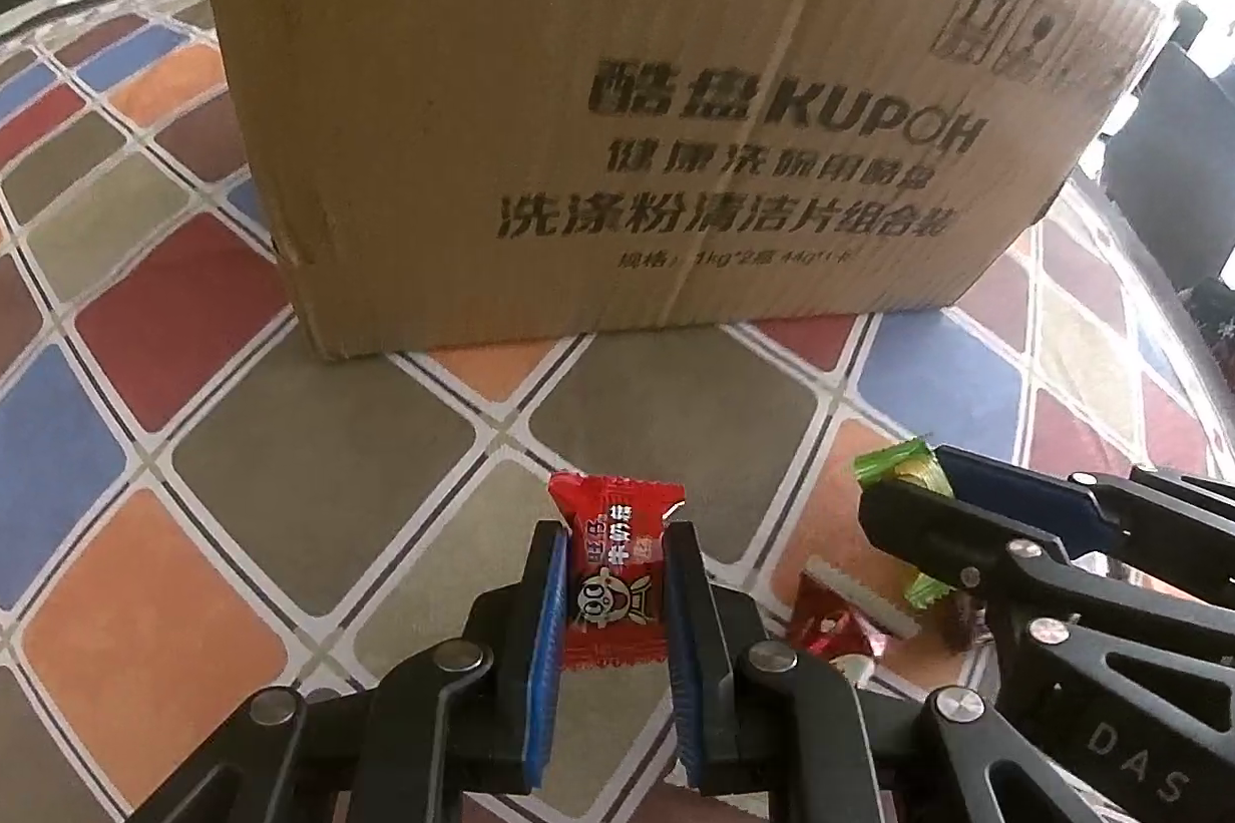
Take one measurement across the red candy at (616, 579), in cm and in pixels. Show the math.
Real span ≈ 4.0 cm
Edges: (616, 476), (616, 667)
Span in the image = 667 - 476 = 191 px
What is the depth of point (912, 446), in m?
0.145
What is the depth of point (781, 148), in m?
0.128
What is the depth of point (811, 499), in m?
0.168
